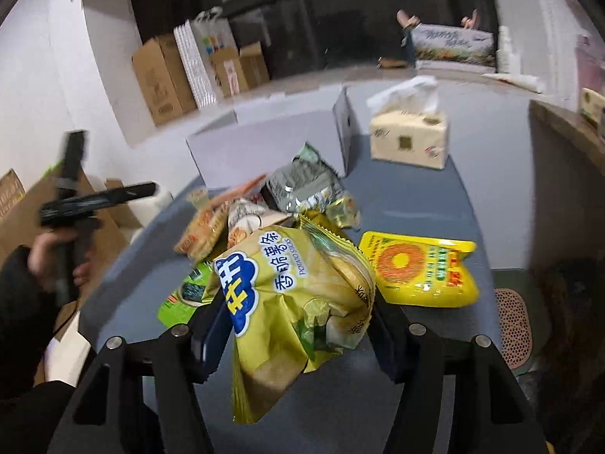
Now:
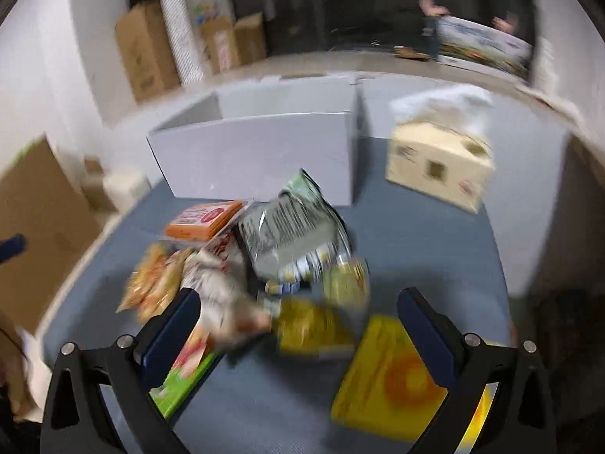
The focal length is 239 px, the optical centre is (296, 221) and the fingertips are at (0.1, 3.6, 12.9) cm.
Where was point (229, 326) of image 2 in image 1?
[266, 225]
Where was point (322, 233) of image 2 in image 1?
[323, 180]
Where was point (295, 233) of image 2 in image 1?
[305, 182]
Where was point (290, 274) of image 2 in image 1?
[304, 207]
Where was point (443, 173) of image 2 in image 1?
[411, 143]
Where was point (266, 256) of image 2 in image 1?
[287, 197]
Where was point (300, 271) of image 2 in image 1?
[311, 204]
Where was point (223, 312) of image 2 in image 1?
[261, 219]
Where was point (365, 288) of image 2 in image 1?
[358, 218]
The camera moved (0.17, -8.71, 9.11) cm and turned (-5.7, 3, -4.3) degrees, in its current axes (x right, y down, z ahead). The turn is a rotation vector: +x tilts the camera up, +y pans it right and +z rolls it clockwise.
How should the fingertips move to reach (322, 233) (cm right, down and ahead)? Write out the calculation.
Match in image 1: (323, 180)
Lens distortion: small
Corrected for the turn = (323, 180) rotated by (5.7, -3, 4.3) degrees = (315, 157)
Disparity in y = 157 − 233 = -76 px
Pixels from centre = 157 − 221 = -64 px
Depth = (focal length × move down − pixels from centre × move ahead) ÷ disparity = (239 × (-8.71) − (-64) × 9.11) ÷ (-76) = (-2081.69 − (-583.04)) ÷ (-76) = -1498.65 ÷ (-76) = 19.7 cm
Right of the camera = (x − centre x) × depth ÷ focal length = (322 − 296) × 19.7 ÷ 239 = 2.1 cm
Down from the camera = (y − centre y) × depth ÷ focal length = (233 − 221) × 19.7 ÷ 239 = 1.0 cm
Offset = (right, down, depth) − fingertips = (2.1, 1.0, 19.7) − (0.1, 3.6, 12.9) = (2.0, -2.6, 6.8) cm
Between the fingers? no
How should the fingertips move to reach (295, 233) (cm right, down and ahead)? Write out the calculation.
Match in image 1: (305, 182)
Lens distortion: small
Corrected for the turn = (305, 182) rotated by (5.7, -3, 4.3) degrees = (296, 158)
Disparity in y = 158 − 233 = -75 px
Pixels from centre = 158 − 221 = -63 px
Depth = (focal length × move down − pixels from centre × move ahead) ÷ disparity = (239 × (-8.71) − (-63) × 9.11) ÷ (-75) = (-2081.69 − (-573.93)) ÷ (-75) = -1507.76 ÷ (-75) = 20.1 cm
Right of the camera = (x − centre x) × depth ÷ focal length = (295 − 296) × 20.1 ÷ 239 = -0.1 cm
Down from the camera = (y − centre y) × depth ÷ focal length = (233 − 221) × 20.1 ÷ 239 = 1.0 cm
Offset = (right, down, depth) − fingertips = (-0.1, 1.0, 20.1) − (0.1, 3.6, 12.9) = (-0.2, -2.6, 7.2) cm
Between the fingers? no
